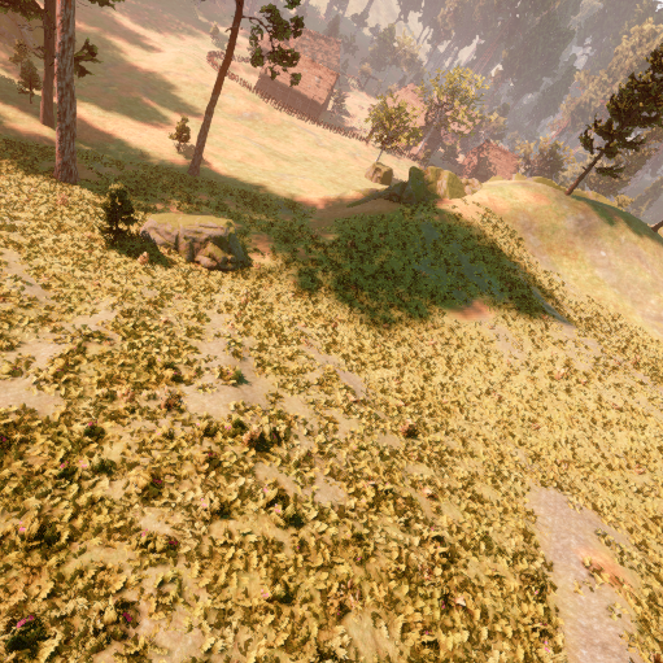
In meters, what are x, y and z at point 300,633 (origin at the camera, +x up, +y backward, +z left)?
(-5.50, -7.88, 0.60)

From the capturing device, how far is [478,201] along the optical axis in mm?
37005

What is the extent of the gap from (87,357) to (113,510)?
19.0 ft

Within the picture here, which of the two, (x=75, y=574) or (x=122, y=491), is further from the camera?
(x=122, y=491)

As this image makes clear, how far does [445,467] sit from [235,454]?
837 cm

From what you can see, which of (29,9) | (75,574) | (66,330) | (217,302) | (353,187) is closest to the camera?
(75,574)

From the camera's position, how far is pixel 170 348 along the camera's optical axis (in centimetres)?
1504

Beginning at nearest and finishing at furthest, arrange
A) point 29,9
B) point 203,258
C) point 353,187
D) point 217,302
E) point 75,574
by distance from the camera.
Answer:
point 75,574, point 217,302, point 203,258, point 29,9, point 353,187

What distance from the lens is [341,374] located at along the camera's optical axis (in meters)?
18.9

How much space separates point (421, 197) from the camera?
110 feet

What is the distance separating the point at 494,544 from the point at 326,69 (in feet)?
261

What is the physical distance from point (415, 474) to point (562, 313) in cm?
2103

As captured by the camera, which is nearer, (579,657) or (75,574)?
(75,574)

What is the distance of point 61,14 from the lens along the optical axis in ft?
69.2

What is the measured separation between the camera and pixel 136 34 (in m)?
62.2

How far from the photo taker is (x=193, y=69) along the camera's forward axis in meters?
58.2

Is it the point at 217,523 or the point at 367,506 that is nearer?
the point at 217,523

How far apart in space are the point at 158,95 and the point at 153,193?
29.1 meters

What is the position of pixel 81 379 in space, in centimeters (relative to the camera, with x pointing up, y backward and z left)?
(-136, -1164, 725)

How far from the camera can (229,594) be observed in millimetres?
7981

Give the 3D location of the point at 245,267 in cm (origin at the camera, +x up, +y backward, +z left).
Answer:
(410, -2583, 549)

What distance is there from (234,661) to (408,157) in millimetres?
80437

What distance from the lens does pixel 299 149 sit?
188 ft
